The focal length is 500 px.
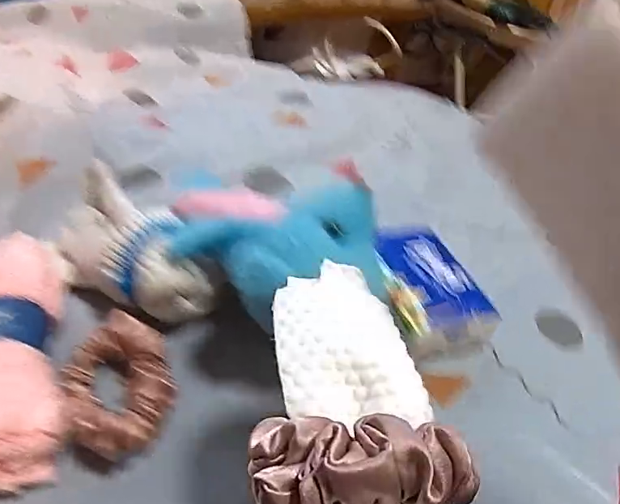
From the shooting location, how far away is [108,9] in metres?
0.585

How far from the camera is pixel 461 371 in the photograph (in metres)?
0.230

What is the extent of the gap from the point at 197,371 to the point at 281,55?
835 mm

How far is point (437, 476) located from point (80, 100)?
39.8 centimetres

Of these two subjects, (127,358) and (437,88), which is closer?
(127,358)

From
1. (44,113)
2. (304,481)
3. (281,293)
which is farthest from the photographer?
(44,113)

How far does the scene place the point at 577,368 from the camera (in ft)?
0.788

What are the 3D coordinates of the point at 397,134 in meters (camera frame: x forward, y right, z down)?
(0.429, 0.073, -0.106)

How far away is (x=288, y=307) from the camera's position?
0.470 feet

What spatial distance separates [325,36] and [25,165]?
0.714 m

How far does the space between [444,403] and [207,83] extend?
0.417 m

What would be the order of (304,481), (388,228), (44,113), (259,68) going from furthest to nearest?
(259,68) → (44,113) → (388,228) → (304,481)

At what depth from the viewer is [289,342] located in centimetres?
13.3

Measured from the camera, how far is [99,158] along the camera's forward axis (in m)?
0.342

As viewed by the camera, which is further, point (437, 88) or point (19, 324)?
point (437, 88)

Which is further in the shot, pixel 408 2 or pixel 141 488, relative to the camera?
pixel 408 2

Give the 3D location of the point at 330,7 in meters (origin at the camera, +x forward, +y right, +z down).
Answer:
(0.819, 0.025, -0.445)

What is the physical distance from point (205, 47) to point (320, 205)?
0.545 meters

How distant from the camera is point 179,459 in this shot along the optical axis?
18.2cm

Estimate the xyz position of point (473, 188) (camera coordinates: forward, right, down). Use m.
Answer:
(0.375, 0.124, -0.054)

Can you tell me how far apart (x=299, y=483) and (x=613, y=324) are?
0.080 m

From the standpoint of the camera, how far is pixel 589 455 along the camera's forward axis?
0.195 meters

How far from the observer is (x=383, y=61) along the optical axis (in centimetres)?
101.6
